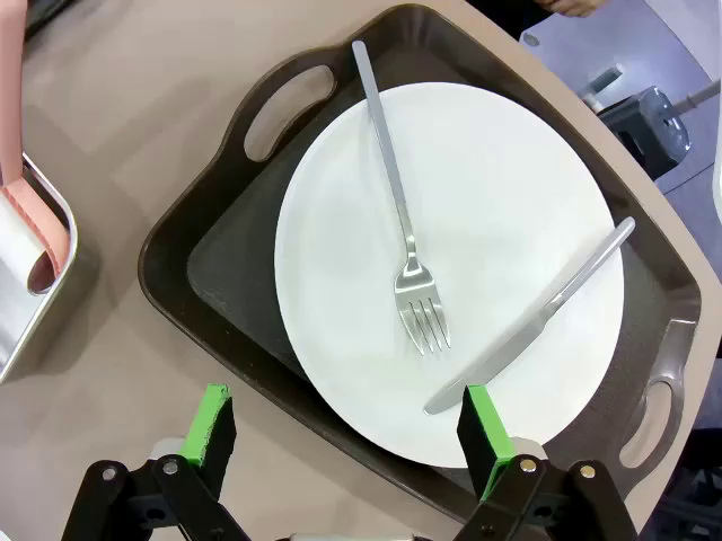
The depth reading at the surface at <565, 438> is 268mm.
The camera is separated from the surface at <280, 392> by 224mm.
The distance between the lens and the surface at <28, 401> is 195mm.
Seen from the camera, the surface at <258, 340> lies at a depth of 233mm.
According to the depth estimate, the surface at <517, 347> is 255mm from the camera.
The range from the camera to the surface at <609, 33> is 1445mm.
